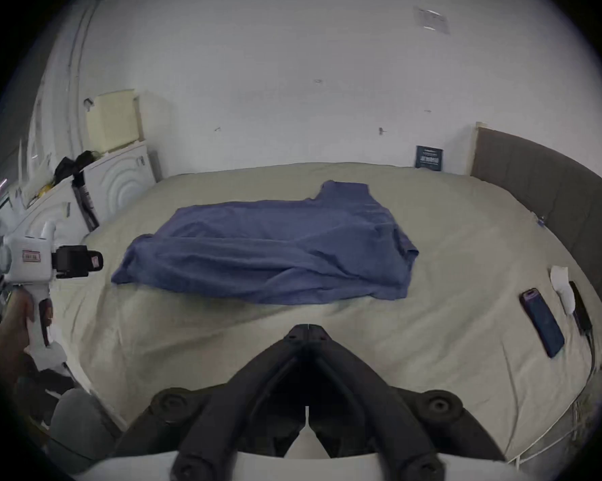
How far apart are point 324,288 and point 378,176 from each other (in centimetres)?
63.6

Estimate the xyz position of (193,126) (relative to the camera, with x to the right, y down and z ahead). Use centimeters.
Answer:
(-73.3, -76.6, 102.2)

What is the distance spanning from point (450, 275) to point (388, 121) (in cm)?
94.5

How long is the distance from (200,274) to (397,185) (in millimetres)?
652

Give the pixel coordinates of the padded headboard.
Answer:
(547, 193)

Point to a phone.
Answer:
(543,322)

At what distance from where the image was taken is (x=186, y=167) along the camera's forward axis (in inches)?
47.44

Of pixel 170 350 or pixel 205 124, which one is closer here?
pixel 170 350

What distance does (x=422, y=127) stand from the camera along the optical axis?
2.658 feet

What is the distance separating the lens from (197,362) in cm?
18.7

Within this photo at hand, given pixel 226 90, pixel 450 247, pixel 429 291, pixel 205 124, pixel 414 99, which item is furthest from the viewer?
pixel 205 124

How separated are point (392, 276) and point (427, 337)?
0.330ft

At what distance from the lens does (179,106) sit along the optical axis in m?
0.941

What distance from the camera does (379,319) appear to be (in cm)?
22.3

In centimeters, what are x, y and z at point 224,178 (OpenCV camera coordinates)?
(-37.7, -30.1, 86.7)

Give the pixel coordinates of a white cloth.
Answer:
[561,287]

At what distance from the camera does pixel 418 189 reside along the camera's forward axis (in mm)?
576

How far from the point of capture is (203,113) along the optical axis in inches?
38.02

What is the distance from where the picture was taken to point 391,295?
9.78 inches

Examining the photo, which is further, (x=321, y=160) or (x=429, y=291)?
(x=321, y=160)
